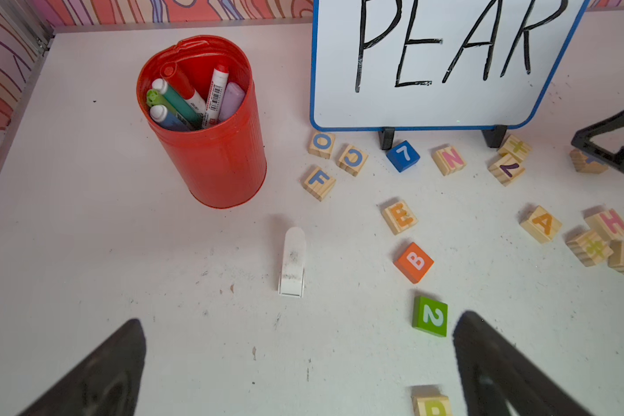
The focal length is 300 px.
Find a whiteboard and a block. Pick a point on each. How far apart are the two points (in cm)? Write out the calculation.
Whiteboard: pixel (402, 72), depth ≈ 36.3 cm
Block: pixel (541, 223), depth ≈ 35.0 cm
Offset across the image ≈ 23.3 cm
Depth offset = 36.3 - 35.0 = 1.3 cm
Distance = √(offset across the image² + depth offset²) = √(23.3² + 1.3²) = 23.3 cm
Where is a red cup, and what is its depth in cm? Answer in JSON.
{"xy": [217, 155], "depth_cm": 26.6}
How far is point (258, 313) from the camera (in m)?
0.315
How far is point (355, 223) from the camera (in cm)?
36.2
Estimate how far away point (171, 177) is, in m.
0.386
